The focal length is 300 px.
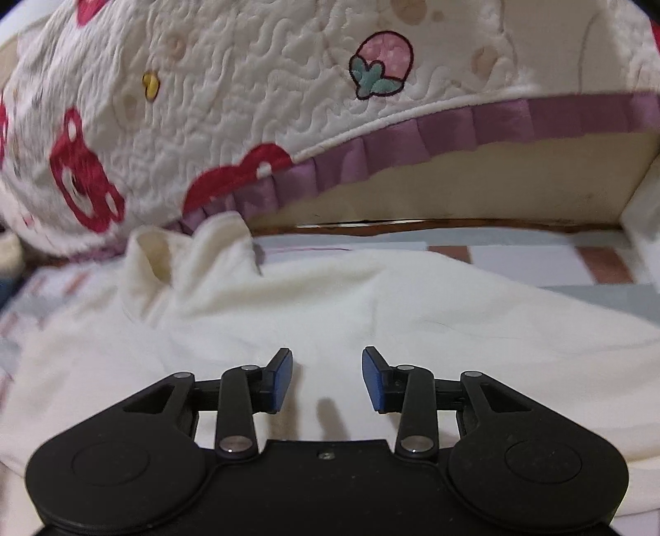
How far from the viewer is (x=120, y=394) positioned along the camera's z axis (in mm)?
197

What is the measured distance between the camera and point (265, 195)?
1.089 feet

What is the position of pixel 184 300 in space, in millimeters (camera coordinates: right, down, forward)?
(-130, 9, 263)

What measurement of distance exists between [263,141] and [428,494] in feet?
1.05

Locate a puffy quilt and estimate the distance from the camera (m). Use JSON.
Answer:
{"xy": [248, 91], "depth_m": 0.253}

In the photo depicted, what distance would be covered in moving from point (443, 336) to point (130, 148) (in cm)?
41.6

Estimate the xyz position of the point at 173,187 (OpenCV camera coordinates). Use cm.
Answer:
(-19.5, -13.2, 34.5)

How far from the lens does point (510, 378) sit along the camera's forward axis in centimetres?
16.9

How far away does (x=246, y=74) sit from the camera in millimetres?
241

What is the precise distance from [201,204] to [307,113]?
178 mm

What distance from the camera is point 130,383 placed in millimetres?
205

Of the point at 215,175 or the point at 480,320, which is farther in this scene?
the point at 215,175

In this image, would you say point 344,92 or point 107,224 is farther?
point 107,224

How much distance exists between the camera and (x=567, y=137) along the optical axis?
20.3 cm

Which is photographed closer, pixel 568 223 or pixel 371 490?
pixel 371 490

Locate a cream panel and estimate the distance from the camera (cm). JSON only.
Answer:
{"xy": [495, 182], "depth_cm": 26.7}

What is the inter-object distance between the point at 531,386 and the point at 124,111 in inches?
19.38

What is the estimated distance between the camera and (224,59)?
23.1 centimetres

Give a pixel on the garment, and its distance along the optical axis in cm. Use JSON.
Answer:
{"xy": [371, 305], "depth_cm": 23.9}

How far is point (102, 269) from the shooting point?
0.42 m

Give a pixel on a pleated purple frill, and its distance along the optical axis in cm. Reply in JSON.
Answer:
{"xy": [474, 124], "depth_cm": 22.5}
